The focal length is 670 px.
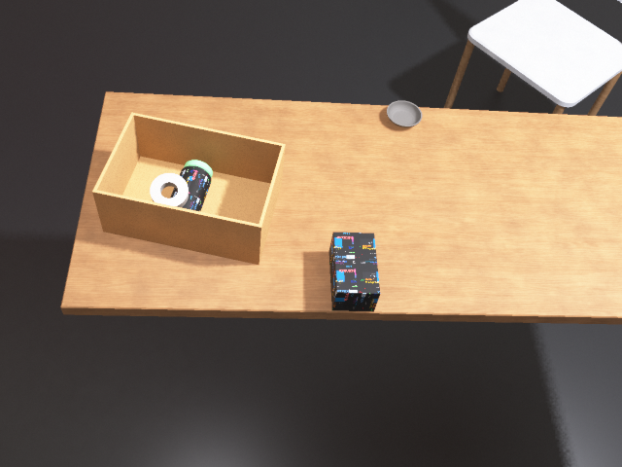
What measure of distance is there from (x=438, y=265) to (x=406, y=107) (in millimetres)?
416

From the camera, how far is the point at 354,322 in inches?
82.07

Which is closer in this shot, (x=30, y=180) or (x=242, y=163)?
(x=242, y=163)

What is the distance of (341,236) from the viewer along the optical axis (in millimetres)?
1217

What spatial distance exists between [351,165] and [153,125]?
413mm

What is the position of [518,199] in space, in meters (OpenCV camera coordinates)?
(0.435, -0.070, 1.397)

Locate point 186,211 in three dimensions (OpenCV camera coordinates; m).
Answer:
(-0.215, -0.038, 1.149)

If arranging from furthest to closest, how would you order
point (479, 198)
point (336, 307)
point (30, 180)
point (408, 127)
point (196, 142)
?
point (30, 180) → point (408, 127) → point (479, 198) → point (196, 142) → point (336, 307)

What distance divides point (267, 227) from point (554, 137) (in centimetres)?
71.6

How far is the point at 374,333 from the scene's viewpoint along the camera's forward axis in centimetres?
207.0

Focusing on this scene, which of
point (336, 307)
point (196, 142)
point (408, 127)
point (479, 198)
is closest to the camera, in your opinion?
point (336, 307)

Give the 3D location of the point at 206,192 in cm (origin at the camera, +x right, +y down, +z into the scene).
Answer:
(-20.1, -7.9, 128.1)

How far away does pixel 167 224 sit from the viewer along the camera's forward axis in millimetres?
1191

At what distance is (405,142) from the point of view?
146.1 cm

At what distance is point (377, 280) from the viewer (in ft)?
3.840

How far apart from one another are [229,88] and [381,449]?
4.920ft

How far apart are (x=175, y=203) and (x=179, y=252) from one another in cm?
9.8

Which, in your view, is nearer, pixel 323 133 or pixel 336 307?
pixel 336 307

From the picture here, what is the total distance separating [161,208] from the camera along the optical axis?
3.791 feet

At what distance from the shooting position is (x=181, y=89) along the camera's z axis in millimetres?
2600

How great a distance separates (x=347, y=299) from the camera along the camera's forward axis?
116.8cm

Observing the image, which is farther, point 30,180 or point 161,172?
point 30,180

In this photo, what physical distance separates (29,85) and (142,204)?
166.4 cm
